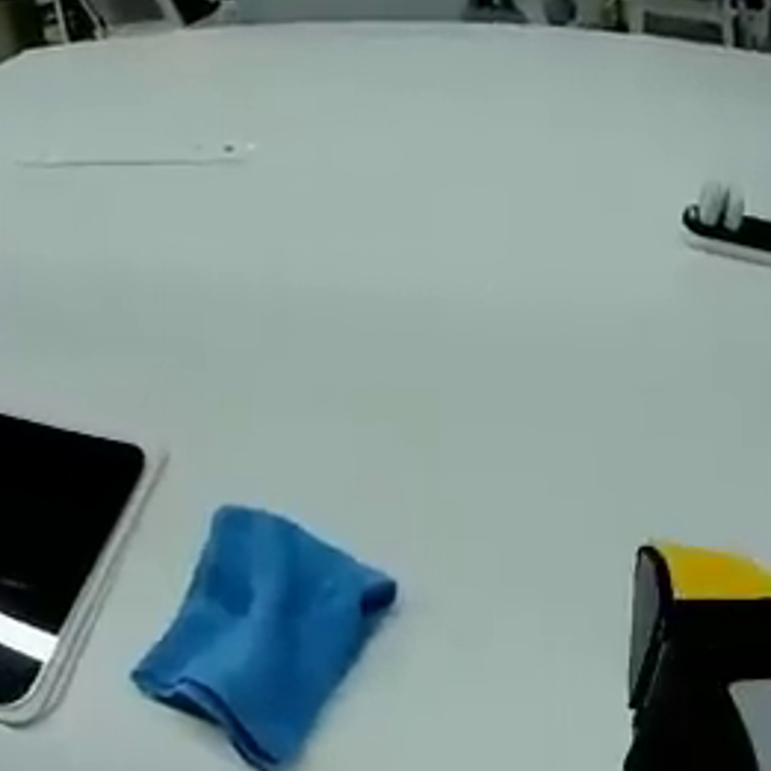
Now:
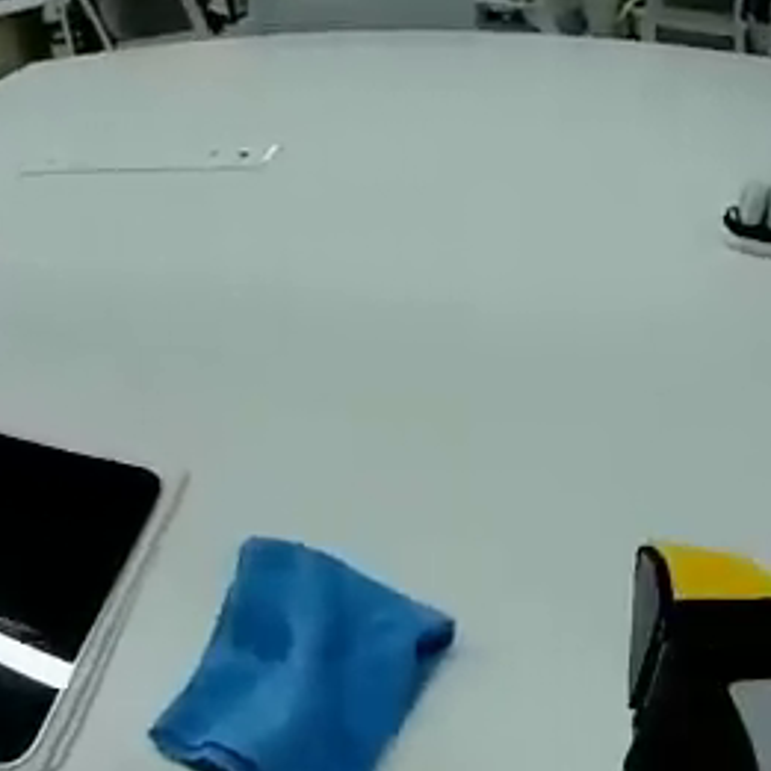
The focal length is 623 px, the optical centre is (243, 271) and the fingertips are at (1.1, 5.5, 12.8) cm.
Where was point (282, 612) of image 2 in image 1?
[246, 571]
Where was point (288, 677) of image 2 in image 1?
[249, 628]
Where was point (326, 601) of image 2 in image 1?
[284, 562]
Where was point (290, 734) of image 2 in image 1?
[251, 676]
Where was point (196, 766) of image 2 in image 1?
[171, 702]
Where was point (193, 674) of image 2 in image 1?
[171, 623]
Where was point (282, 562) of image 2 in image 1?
[248, 527]
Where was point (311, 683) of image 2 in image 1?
[270, 633]
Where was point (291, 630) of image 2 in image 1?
[253, 588]
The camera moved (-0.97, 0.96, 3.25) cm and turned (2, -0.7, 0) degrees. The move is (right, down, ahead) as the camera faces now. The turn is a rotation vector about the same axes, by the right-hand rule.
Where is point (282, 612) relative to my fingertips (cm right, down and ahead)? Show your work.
Same point in image 1: (246, 571)
Lens distortion: too large to triangulate
Depth by eye: about 19.2 cm
Right of the camera: about 1.3 cm
Down from the camera: about 11.8 cm
From the fingertips = (right, down, depth) - fingertips = (1.3, 11.8, 19.2) - (1.1, 5.5, 12.8) = (0.2, 6.3, 6.4) cm
Is that point where the fingertips would close? no
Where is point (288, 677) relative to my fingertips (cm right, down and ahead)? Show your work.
Same point in image 1: (249, 628)
Lens distortion: too large to triangulate
Depth by eye: about 16.9 cm
Right of the camera: about 1.4 cm
Down from the camera: about 13.1 cm
From the fingertips = (right, down, depth) - fingertips = (1.4, 13.1, 16.9) - (1.1, 5.5, 12.8) = (0.3, 7.6, 4.1) cm
Is that point where the fingertips would close? no
